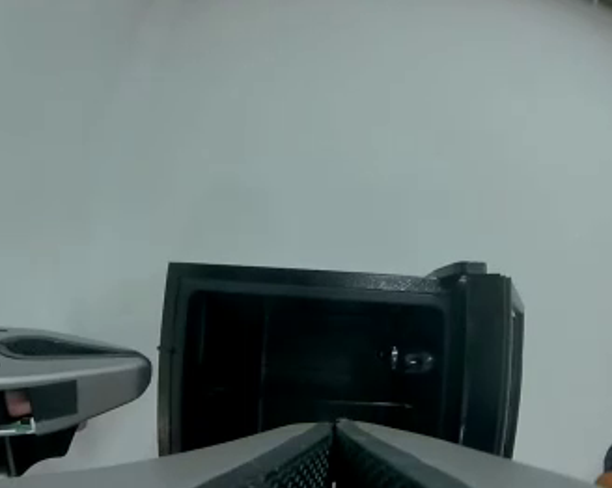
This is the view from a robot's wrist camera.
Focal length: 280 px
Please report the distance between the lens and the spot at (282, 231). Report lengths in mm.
456 millimeters
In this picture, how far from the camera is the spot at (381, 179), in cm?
46.8 centimeters
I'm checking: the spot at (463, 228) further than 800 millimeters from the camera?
no
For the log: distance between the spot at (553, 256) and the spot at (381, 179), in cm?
35.2 centimeters
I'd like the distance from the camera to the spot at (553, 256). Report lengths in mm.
410 millimeters
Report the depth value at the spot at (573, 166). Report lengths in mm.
456 millimeters
